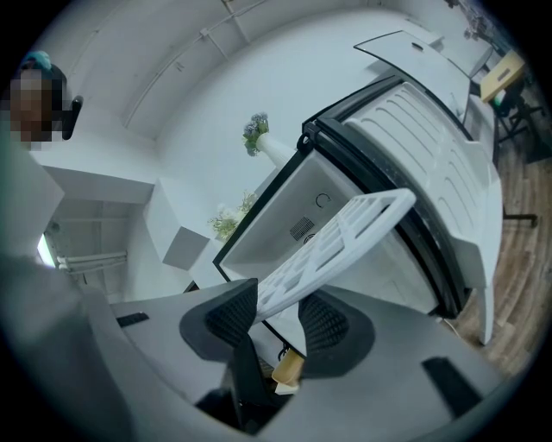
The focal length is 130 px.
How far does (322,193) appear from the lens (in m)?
0.39

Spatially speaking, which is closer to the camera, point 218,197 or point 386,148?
point 386,148

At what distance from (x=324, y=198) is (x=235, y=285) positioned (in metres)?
0.37

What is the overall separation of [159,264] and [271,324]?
58.77 inches

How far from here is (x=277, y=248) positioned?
0.49 metres

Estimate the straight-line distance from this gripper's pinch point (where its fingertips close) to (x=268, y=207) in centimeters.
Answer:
16.3

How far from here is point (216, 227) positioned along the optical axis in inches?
13.81

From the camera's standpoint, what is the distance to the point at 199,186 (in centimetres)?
86.1

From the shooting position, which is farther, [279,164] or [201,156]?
[201,156]

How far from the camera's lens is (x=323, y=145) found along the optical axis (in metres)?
0.17

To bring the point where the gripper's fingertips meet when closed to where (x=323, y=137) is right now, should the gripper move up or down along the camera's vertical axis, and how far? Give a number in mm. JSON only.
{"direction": "up", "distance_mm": 162}

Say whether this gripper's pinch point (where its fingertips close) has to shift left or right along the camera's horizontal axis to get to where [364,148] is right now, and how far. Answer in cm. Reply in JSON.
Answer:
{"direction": "right", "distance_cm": 11.6}

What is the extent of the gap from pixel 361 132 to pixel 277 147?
1.041 ft

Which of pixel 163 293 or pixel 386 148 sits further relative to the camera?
pixel 163 293

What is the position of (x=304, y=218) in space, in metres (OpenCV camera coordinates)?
(0.092, -0.001, 0.429)

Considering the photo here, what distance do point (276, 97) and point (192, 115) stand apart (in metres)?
0.87

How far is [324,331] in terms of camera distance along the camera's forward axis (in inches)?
2.69

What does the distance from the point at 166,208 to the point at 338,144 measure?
99.2cm

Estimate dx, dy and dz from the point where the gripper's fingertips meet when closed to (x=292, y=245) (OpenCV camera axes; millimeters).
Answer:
(66, 42, 353)

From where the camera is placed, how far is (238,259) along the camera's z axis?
1.207 feet

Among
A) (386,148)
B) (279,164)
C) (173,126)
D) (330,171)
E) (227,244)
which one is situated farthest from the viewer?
(173,126)

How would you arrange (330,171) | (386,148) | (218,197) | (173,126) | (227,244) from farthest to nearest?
1. (173,126)
2. (218,197)
3. (227,244)
4. (330,171)
5. (386,148)

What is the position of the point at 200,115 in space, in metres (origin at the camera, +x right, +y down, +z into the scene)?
(-0.695, -0.954, 0.904)

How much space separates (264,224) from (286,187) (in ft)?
0.37

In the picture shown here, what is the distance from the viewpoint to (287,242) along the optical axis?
466 mm

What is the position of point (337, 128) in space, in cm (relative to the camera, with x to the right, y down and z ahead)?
(8.0, -11.8, 14.0)

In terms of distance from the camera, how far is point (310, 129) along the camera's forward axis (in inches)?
6.05
